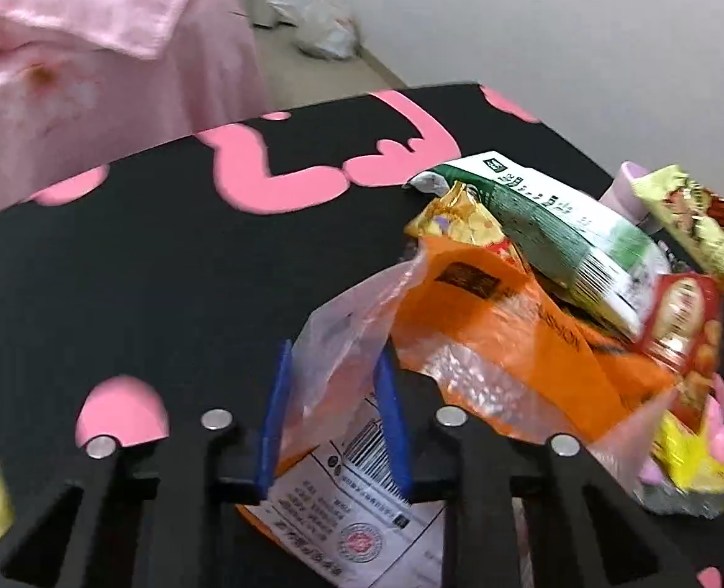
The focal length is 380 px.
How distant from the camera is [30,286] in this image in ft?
0.48

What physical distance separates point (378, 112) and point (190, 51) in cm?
17.3

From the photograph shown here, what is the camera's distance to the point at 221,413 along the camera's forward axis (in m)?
0.07

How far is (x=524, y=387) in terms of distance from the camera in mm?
126

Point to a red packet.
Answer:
(687,326)

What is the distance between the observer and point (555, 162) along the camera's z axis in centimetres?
32.2

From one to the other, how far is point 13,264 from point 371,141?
10.17 inches

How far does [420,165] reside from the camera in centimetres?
26.4

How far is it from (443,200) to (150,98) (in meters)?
0.25

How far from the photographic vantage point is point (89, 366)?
0.13m

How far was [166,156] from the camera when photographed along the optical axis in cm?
21.9

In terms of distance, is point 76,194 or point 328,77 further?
point 328,77

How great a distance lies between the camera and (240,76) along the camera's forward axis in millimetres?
344

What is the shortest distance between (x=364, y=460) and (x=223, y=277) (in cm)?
10.8

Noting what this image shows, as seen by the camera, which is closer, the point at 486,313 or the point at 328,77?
the point at 486,313

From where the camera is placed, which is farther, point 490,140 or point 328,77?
point 328,77

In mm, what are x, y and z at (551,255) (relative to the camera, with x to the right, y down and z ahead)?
(96, -17, 176)

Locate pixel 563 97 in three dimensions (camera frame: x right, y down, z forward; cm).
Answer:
(48.3, -43.8, 71.3)
